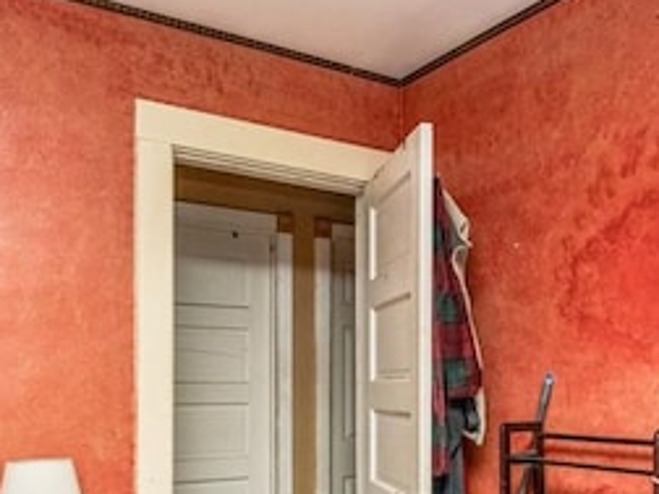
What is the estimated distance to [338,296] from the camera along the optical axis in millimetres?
4420

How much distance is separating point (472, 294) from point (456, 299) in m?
0.24

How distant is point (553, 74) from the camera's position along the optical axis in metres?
2.64

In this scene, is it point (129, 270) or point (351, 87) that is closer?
point (129, 270)

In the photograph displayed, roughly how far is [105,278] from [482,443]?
1.37m

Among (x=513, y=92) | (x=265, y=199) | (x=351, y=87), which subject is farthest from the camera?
(x=265, y=199)

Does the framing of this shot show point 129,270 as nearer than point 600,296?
No

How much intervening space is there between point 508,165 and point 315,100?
840 millimetres

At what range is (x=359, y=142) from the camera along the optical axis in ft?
11.0

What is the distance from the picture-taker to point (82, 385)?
272cm

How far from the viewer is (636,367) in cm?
220

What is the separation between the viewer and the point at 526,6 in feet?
9.01

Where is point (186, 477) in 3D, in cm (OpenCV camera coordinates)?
(-68, 112, 398)

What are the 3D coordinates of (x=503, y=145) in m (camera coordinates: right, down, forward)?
(0.61, -0.35, 2.84)

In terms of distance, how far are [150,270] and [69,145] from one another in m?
0.46

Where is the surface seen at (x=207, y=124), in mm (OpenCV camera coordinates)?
(-405, -411, 3005)

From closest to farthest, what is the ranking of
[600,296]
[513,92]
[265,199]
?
[600,296] → [513,92] → [265,199]

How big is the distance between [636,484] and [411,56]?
1809 millimetres

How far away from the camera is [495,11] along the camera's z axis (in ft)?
9.18

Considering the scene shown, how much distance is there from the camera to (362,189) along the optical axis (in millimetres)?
3275

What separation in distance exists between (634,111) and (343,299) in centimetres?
236

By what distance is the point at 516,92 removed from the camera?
2.80m

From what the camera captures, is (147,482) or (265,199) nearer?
(147,482)
